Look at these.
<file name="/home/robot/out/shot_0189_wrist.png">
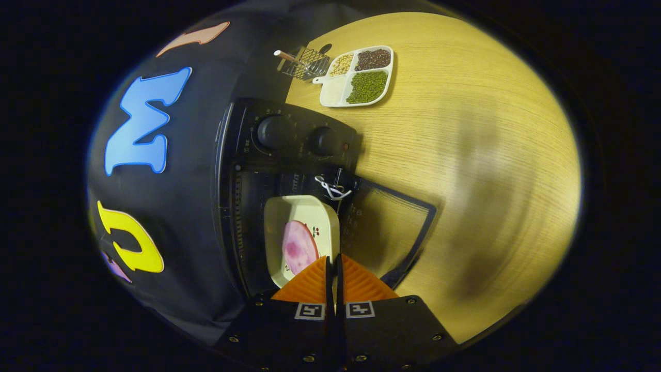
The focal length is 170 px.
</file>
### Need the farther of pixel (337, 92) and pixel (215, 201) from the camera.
Pixel (337, 92).

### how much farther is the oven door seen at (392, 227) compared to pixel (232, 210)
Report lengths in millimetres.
Approximately 36 mm.

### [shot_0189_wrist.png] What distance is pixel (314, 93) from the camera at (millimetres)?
Approximately 319 mm.

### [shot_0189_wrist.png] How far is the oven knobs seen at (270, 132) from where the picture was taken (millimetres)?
Approximately 134 mm.

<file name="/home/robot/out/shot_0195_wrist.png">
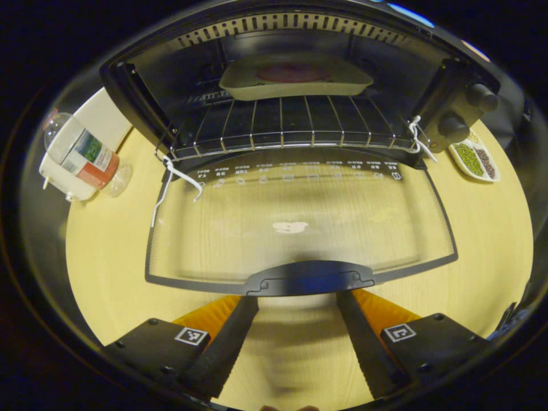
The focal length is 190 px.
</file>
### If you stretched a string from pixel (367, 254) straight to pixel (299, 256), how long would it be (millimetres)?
Approximately 60 mm.

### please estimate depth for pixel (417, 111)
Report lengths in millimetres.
Approximately 110 mm.

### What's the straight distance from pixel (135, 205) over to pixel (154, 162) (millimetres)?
Approximately 75 mm.

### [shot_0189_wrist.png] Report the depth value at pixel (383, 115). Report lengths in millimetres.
Approximately 208 mm.

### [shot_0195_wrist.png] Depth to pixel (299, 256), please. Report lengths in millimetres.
Approximately 144 mm.

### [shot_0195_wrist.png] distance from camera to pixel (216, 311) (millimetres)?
Approximately 98 mm.

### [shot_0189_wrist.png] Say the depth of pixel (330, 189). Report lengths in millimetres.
Approximately 200 mm.

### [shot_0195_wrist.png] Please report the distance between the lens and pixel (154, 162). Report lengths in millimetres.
Approximately 218 mm.

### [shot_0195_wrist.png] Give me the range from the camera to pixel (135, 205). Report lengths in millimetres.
Approximately 196 mm.

